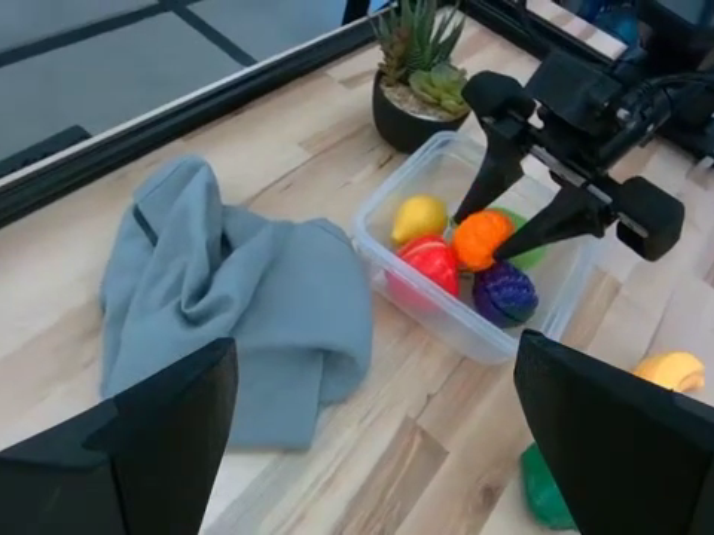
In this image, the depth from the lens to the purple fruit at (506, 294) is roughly 37.6cm.
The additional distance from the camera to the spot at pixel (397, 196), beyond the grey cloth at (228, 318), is 12.6cm.
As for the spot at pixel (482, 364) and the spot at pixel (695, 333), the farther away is the spot at pixel (695, 333).
